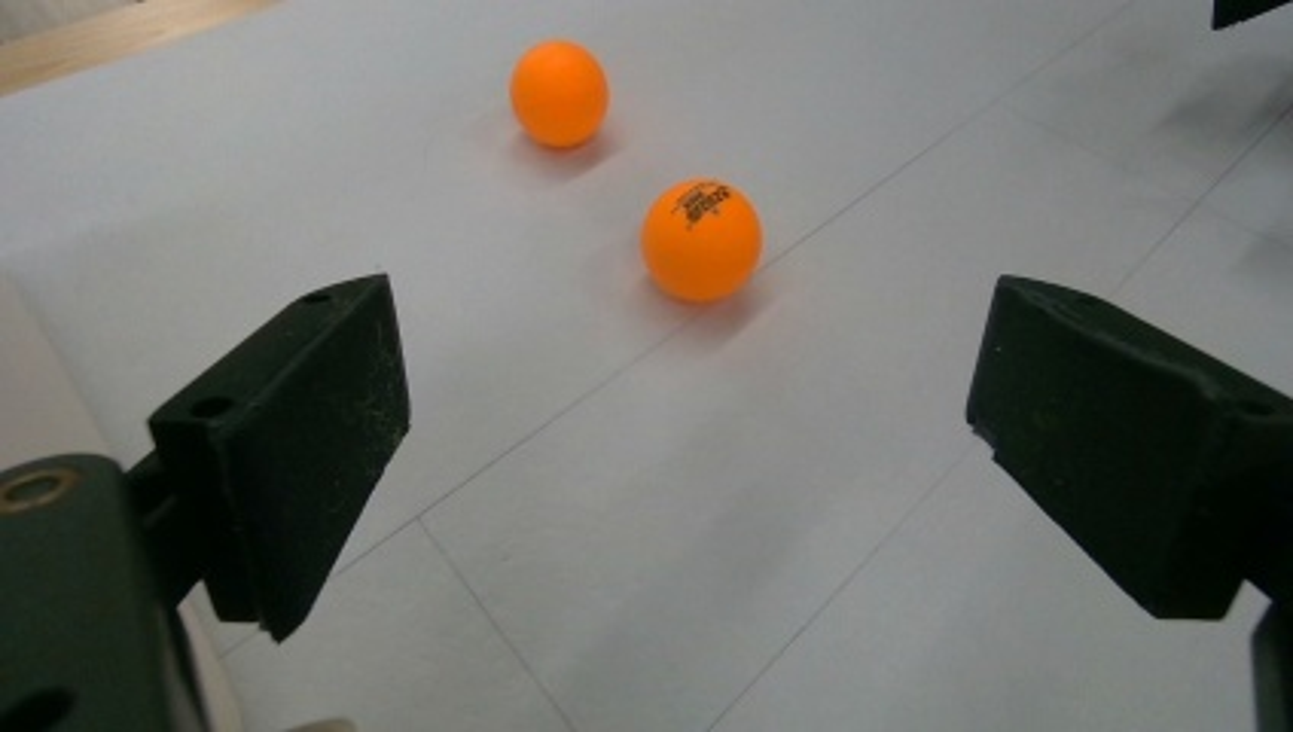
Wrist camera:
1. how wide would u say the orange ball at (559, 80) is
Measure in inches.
About 1.5in, judging by the image.
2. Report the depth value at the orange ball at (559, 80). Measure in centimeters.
Depth: 25.3cm.
